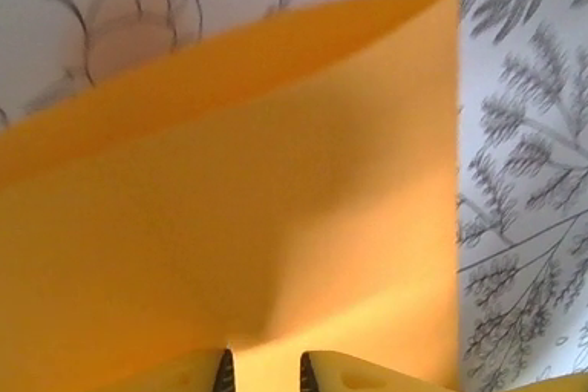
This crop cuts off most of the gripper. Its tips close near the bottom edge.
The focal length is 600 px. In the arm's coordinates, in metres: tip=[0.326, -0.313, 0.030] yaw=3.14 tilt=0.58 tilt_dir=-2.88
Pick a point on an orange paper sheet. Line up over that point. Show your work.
Orange paper sheet: pixel (245, 195)
Spot straight below the gripper: (233, 343)
Offset right in the image ~ 0.002 m
Offset up in the image ~ 0.027 m
Image right, in the arm's axes = (cos(yaw), sin(yaw)) = (cos(3.14), sin(3.14)) = (-1.000, 0.002)
Image up, in the arm's axes = (-sin(yaw), cos(yaw)) = (-0.002, -1.000)
Move = offset right * image right + offset up * image up = 0.002 * (-1.000, 0.002) + 0.027 * (-0.002, -1.000) = (-0.002, -0.027) m
New position = tip + move = (0.326, -0.313) + (-0.002, -0.027) = (0.324, -0.340) m
Length of the move = sqrt((-0.002)**2 + (-0.027)**2) = 0.027 m
Lined up before the move (within 0.02 m)? 0.027 >= 0.02, so no
